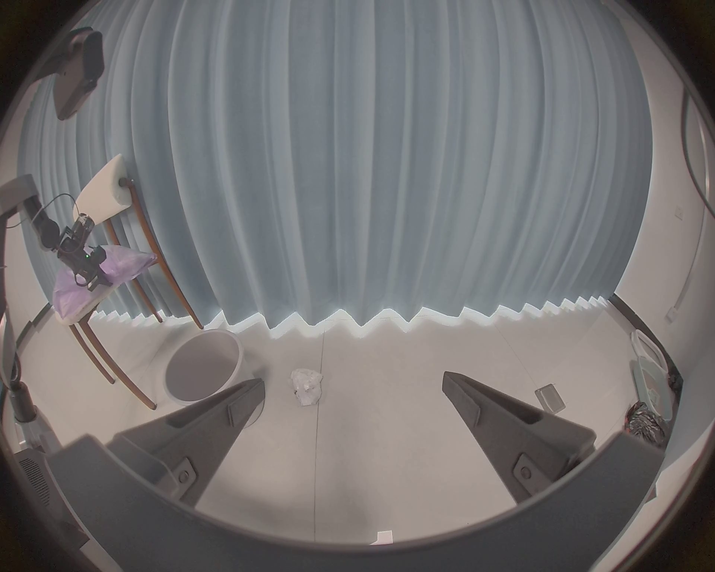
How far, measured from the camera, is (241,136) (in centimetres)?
40.4

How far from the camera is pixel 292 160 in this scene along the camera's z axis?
427 mm

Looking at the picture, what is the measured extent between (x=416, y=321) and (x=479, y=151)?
0.65 meters

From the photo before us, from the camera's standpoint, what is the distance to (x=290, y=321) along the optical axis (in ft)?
2.67

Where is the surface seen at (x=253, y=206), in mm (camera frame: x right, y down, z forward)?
(-317, -246, 526)

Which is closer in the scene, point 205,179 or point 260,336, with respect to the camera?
point 205,179

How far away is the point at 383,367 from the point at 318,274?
15.31 inches

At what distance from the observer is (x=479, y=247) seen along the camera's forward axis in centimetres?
60.0

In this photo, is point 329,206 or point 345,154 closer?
point 345,154

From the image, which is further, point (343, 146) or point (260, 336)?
point (260, 336)

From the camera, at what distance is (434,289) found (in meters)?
0.73

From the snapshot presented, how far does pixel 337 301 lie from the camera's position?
2.656 ft

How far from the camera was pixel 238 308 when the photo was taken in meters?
0.75

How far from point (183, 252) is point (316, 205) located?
56.5 cm

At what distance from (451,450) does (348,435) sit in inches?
11.05

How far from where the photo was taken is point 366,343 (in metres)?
0.71

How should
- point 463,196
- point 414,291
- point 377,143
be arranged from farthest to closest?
point 414,291, point 463,196, point 377,143

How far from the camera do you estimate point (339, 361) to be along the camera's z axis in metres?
0.65

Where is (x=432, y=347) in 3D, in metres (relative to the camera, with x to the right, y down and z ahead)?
(0.280, 0.226, 0.672)

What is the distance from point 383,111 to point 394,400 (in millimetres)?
801

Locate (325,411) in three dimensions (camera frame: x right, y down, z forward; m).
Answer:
(-0.092, 0.366, 0.505)

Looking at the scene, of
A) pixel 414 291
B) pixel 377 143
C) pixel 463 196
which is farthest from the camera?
pixel 414 291

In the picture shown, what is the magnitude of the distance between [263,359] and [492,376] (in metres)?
0.82
